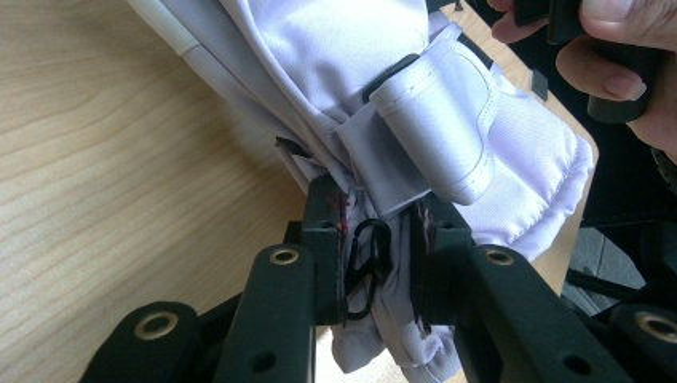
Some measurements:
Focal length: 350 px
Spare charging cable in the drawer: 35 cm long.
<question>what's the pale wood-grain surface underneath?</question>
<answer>the tabletop</answer>
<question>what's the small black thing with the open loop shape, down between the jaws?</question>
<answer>It looks like a small black clip or hook.</answer>
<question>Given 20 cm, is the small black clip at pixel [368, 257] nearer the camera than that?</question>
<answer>Yes</answer>
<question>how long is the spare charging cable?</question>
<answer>The spare charging cable is 35 cm long.</answer>
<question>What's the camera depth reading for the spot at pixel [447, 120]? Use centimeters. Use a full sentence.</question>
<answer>The distance from the camera to the spot at pixel [447, 120] comes out to 8.1 cm.</answer>
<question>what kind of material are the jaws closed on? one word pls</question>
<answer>Fabric</answer>
